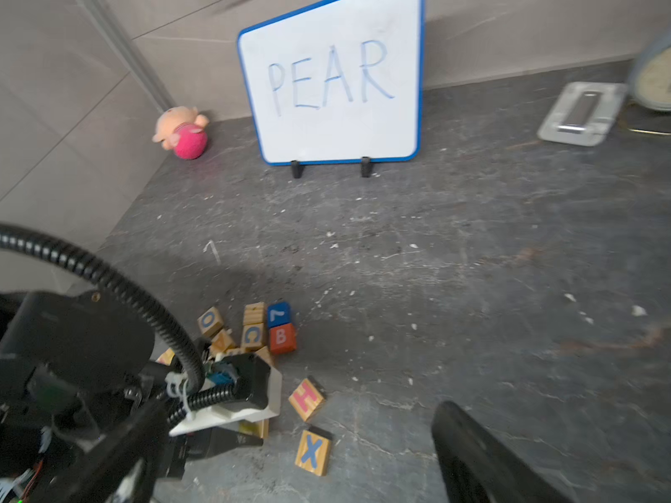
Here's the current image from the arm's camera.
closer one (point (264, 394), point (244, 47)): point (264, 394)
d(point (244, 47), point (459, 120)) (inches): 15.0
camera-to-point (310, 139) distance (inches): 19.6
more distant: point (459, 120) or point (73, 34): point (73, 34)
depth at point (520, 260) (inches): 13.8
